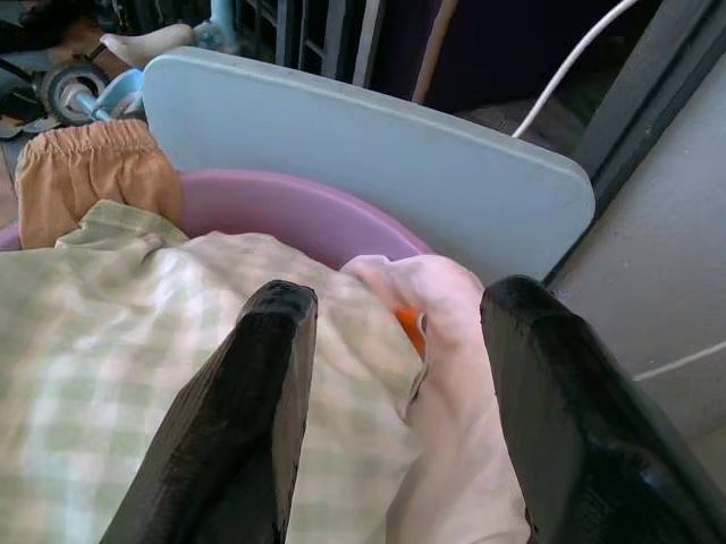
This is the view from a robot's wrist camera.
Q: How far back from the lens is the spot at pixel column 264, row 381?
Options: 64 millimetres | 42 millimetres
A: 64 millimetres
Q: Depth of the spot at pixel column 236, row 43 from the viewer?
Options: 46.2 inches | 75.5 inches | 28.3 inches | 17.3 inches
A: 46.2 inches
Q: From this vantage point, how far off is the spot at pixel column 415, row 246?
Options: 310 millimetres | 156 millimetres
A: 310 millimetres
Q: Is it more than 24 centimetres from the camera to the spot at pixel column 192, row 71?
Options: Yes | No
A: Yes
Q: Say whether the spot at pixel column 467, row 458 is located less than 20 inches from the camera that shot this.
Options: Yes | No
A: Yes
